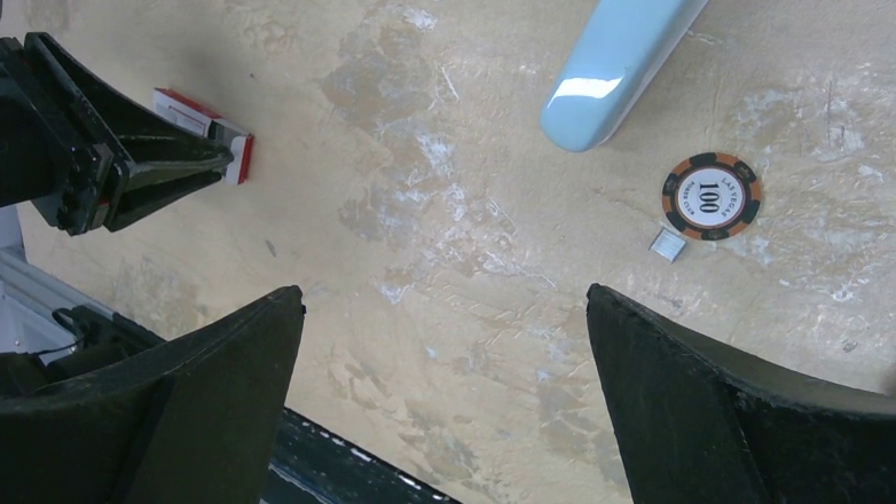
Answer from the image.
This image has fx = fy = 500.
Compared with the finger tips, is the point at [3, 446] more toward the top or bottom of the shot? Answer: bottom
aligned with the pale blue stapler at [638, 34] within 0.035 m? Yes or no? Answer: no
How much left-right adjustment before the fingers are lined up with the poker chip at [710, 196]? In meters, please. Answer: 0.121 m to the right
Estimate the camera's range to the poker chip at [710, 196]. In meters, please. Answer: 0.222 m
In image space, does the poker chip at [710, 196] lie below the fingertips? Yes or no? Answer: no
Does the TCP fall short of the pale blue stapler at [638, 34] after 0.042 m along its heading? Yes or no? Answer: yes
